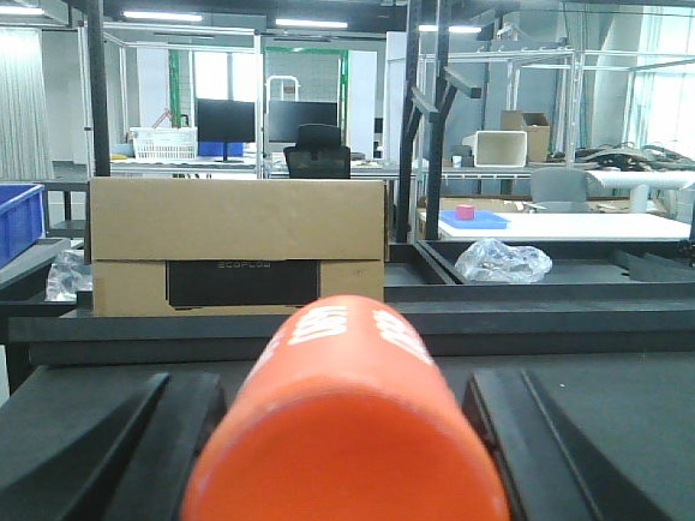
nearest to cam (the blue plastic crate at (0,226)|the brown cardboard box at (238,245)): brown cardboard box
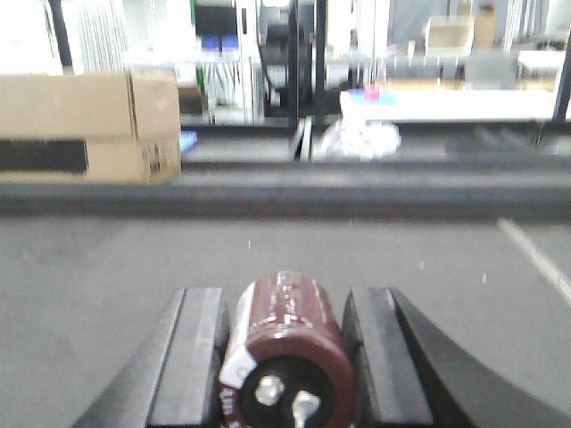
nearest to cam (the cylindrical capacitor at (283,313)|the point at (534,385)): cylindrical capacitor at (283,313)
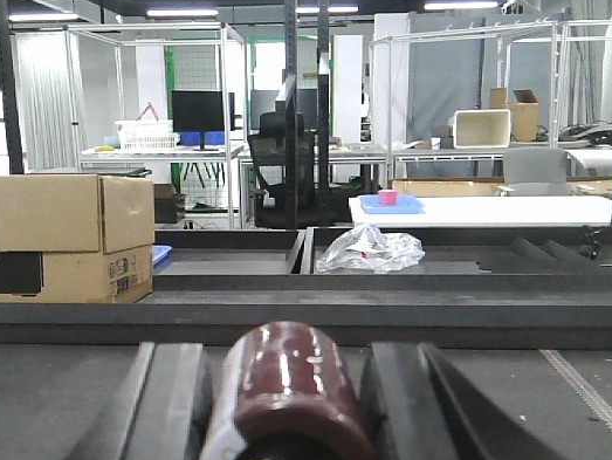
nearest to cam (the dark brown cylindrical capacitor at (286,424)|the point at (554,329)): dark brown cylindrical capacitor at (286,424)
